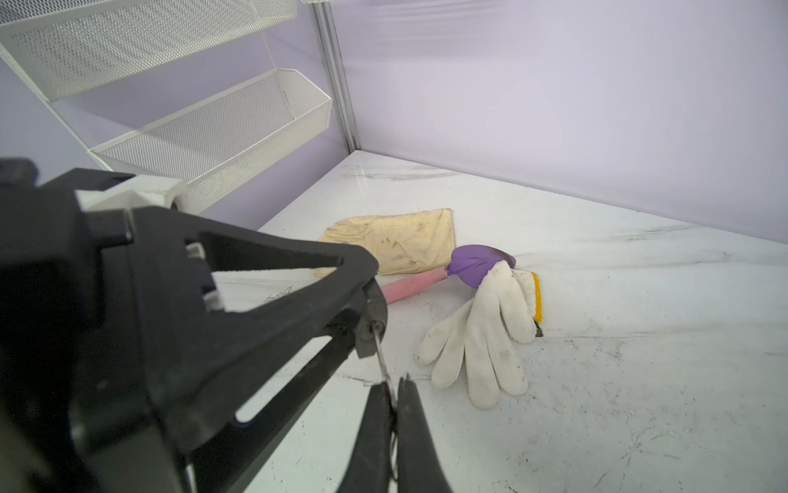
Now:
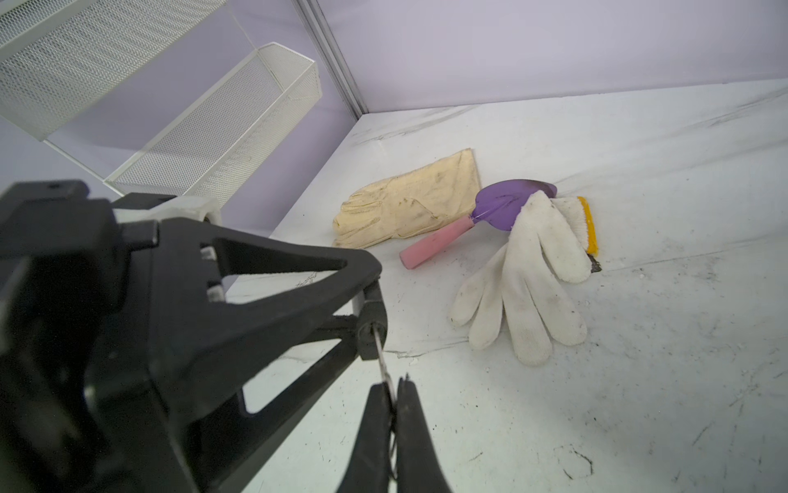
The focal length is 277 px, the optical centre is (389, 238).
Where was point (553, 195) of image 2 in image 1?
[513, 266]
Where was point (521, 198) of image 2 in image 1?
[488, 263]
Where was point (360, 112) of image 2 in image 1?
[353, 147]
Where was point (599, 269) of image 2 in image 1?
[541, 335]
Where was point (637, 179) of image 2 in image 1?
[575, 268]
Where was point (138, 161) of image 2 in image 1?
[131, 140]
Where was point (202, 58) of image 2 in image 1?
[223, 62]
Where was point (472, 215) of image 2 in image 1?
[447, 267]
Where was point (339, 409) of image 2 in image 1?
[297, 430]
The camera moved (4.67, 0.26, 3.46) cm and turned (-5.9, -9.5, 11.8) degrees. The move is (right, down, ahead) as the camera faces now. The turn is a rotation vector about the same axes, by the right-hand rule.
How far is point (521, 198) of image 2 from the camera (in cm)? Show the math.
Same point in image 1: (488, 263)
Lens distortion: small
Without the rotation = (488, 263) rotated by (5.9, 9.5, -11.8) degrees = (544, 208)
Shift in x = 544 - 521 = 23 px
Pixels from centre = 544 - 389 = 155 px
Depth = (focal length * move right - pixels from centre * move ahead) / shift = (277 * 4.67 - 155 * 3.46) / 23 = (1293.59 - 536.3) / 23 = 757.29 / 23 = 32.9 cm
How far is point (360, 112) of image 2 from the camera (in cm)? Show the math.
Same point in image 1: (353, 147)
Lens distortion: small, but non-square pixels can throw off triangulation
Depth by eye: about 72.9 cm
